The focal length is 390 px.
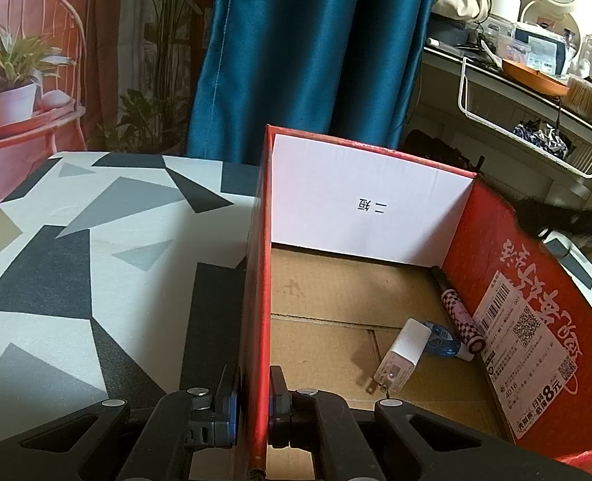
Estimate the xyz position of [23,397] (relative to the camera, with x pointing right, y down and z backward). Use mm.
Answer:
(-185, 104, -198)

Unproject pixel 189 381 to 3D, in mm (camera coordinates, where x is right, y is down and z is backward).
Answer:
(-74, 99, -250)

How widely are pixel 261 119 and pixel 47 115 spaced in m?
0.608

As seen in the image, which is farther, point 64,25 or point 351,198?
point 64,25

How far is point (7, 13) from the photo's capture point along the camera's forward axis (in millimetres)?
560

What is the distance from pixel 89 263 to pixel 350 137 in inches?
18.46

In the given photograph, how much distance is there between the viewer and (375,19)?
1.746ft

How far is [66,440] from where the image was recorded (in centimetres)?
6.2

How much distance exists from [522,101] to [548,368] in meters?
0.671

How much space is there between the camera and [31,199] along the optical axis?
40.2 cm

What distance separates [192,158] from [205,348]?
383 millimetres

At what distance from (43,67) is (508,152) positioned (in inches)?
55.87

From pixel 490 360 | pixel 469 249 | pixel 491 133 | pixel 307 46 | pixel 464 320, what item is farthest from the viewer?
pixel 491 133

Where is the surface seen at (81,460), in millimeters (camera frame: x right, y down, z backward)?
(-39, 40, -54)

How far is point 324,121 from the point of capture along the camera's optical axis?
0.596 m

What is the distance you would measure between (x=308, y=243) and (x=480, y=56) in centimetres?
71.3

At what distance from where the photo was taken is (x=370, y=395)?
0.271 metres

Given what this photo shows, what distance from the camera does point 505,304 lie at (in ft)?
0.989

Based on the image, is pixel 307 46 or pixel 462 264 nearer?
pixel 462 264

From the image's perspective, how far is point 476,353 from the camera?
319mm

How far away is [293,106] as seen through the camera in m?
0.559

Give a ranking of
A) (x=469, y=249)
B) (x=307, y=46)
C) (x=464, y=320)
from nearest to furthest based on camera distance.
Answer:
(x=464, y=320) → (x=469, y=249) → (x=307, y=46)

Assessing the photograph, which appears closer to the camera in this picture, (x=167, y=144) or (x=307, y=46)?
(x=307, y=46)
